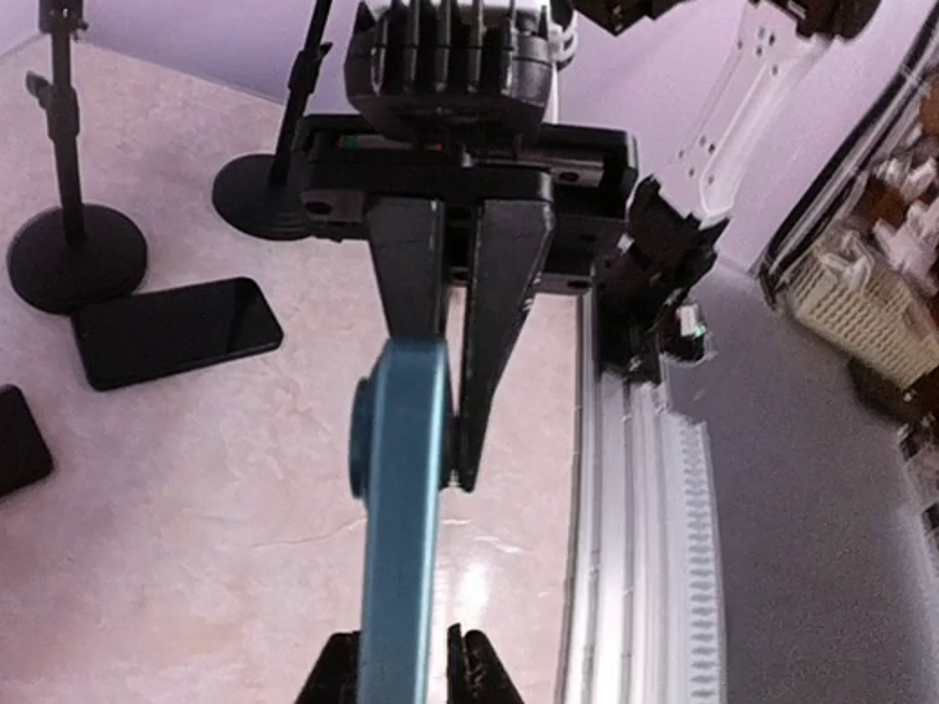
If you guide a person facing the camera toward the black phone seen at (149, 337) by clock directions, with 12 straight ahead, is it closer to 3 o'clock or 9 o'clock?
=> 3 o'clock.
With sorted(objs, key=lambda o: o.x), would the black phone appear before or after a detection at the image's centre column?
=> Before.
